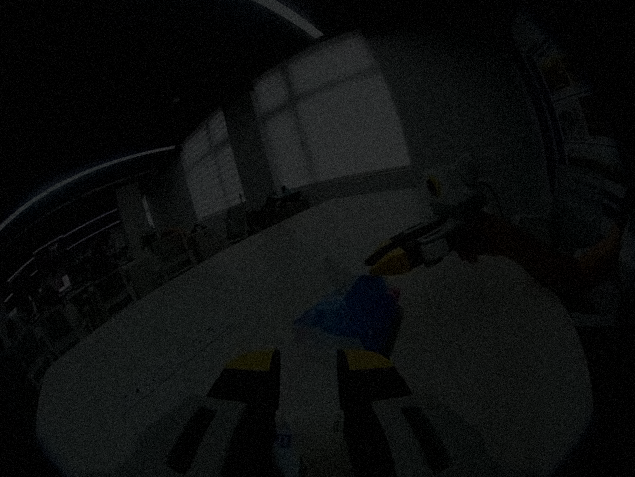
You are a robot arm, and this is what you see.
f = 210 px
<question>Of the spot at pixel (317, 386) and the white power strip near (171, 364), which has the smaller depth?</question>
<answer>Comparing the spot at pixel (317, 386) with the white power strip near (171, 364), the nearer to the camera is the spot at pixel (317, 386).</answer>
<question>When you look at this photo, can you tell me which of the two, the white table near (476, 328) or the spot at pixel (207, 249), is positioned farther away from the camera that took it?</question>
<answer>Of the white table near (476, 328) and the spot at pixel (207, 249), the camera is farther from the spot at pixel (207, 249).</answer>
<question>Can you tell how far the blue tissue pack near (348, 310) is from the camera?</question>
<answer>The distance from the camera to the blue tissue pack near (348, 310) is 8.9 inches.</answer>
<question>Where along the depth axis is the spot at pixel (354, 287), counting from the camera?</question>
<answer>The camera depth at the spot at pixel (354, 287) is 10.0 inches.</answer>
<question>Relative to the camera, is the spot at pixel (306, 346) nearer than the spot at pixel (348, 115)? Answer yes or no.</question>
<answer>Yes</answer>
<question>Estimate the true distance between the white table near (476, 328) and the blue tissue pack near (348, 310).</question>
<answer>The white table near (476, 328) and the blue tissue pack near (348, 310) sit about 7.0 inches from each other.</answer>
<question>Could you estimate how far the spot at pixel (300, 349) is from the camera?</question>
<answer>The distance from the camera to the spot at pixel (300, 349) is 10.2 inches.</answer>
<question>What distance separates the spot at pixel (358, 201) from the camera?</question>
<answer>Looking through the camera, the spot at pixel (358, 201) is about 54.9 inches away.</answer>
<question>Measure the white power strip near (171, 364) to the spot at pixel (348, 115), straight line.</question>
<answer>As the crow flies, the white power strip near (171, 364) to the spot at pixel (348, 115) is 99.4 inches.</answer>
